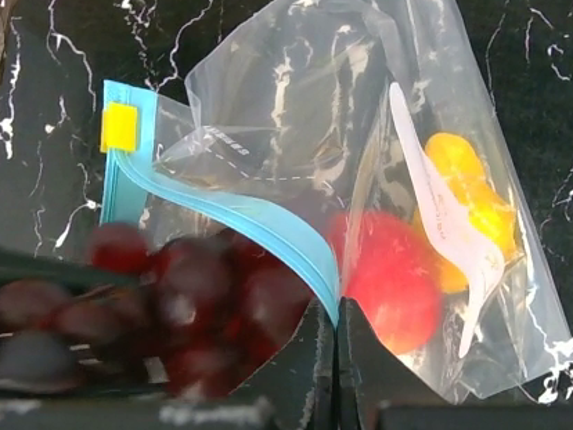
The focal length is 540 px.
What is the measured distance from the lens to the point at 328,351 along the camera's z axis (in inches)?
4.02

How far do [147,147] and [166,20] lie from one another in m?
0.216

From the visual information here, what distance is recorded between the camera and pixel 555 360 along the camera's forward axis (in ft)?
1.046

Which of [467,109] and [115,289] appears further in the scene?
[467,109]

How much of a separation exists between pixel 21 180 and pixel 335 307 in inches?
12.72

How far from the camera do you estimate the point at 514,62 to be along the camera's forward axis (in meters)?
0.318

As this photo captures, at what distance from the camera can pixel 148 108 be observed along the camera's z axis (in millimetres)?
174

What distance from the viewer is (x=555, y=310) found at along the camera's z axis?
318mm

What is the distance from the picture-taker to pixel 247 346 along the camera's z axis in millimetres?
135

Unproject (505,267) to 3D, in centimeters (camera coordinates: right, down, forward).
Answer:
(13.4, 3.2, 32.0)

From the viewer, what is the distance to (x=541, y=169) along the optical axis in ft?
1.038

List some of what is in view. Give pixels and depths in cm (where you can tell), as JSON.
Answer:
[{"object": "red fruit", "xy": [385, 275]}, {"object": "yellow-orange fruit", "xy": [468, 199]}, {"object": "teal zipper", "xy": [240, 213], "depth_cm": 13.1}, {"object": "yellow slider", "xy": [118, 126], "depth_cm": 17.0}]

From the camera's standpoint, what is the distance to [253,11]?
0.349 meters

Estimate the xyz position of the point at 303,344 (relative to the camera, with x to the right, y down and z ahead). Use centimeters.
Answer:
(0.3, 2.5, 10.5)

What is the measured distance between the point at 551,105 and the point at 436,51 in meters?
0.077

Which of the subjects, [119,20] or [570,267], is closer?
[570,267]

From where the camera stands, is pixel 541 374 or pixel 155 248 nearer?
pixel 155 248

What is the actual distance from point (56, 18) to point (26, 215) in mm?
132
